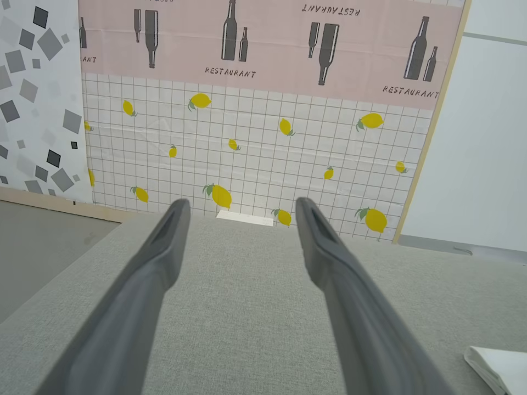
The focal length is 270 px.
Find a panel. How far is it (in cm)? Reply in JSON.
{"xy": [265, 49], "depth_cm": 86.9}
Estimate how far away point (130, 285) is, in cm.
7.1
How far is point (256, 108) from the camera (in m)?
0.933
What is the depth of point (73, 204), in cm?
121.5
